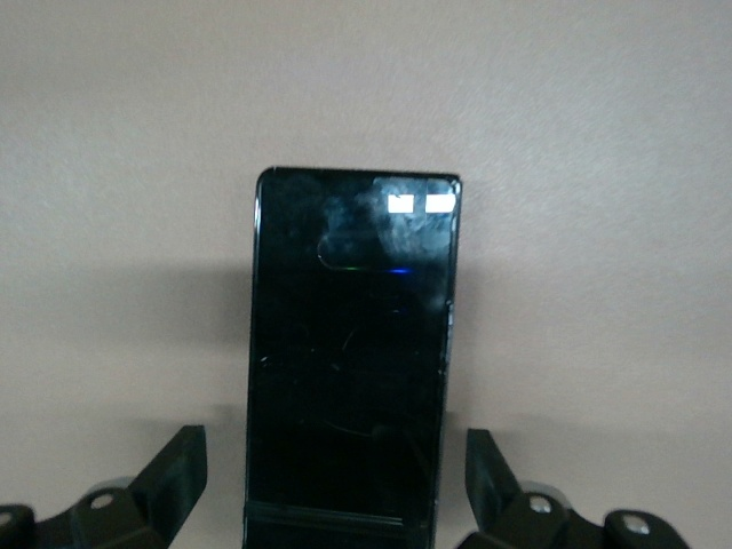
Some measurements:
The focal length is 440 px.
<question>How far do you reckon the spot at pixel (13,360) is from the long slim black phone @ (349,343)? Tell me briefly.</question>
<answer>Around 15 cm, point to point.</answer>
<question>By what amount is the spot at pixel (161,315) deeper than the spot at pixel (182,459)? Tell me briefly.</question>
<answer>4 cm behind.</answer>
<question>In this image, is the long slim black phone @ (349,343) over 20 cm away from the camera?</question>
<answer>no</answer>
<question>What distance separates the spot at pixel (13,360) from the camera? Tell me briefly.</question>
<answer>About 18 cm from the camera.</answer>
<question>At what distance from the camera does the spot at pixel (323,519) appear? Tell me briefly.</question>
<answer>Roughly 15 cm.</answer>
